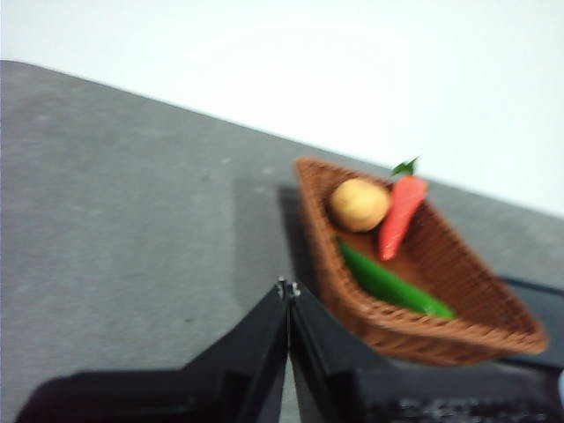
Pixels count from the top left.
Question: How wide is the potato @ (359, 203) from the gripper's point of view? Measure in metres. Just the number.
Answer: 0.069

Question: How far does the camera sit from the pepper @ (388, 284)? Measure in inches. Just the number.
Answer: 14.5

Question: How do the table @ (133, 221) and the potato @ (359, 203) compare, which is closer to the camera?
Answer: table

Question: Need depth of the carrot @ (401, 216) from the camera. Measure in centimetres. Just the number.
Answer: 48.8

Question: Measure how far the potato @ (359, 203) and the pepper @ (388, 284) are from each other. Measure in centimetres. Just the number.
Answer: 11.8

